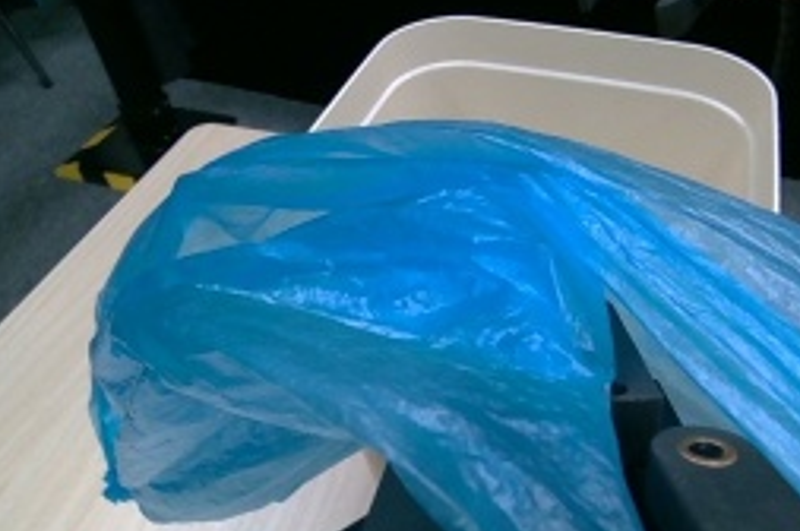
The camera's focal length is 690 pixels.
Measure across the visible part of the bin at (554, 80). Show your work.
Physical span ≈ 17.7 cm
Edges: (363, 62), (777, 134)
Span in the image = √((777 − 363)² + (134 − 62)²) = 420 px
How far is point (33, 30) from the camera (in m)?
2.306
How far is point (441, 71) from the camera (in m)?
0.332
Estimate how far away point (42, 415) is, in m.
0.530
